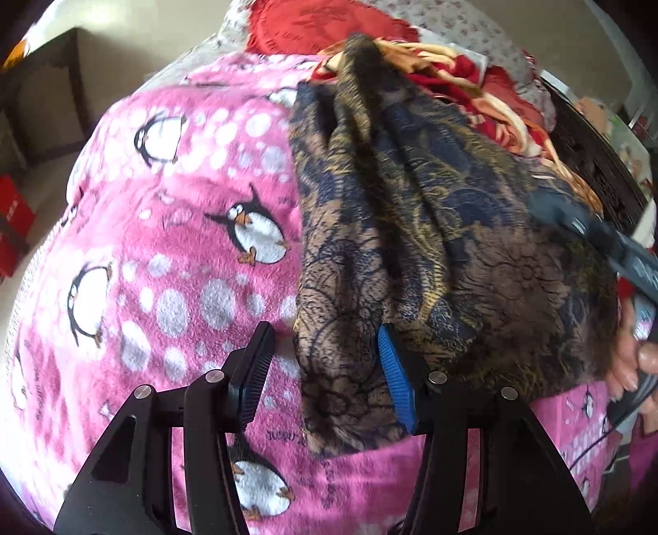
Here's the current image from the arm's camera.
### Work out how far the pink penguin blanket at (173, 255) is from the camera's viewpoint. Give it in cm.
11.6 cm

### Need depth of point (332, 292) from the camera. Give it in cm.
11.4 cm

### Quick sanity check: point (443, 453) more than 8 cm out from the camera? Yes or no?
No

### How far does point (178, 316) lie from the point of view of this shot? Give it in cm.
10.5 cm

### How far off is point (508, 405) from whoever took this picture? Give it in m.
0.057 m

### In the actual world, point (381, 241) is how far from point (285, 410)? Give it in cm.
9.6 cm

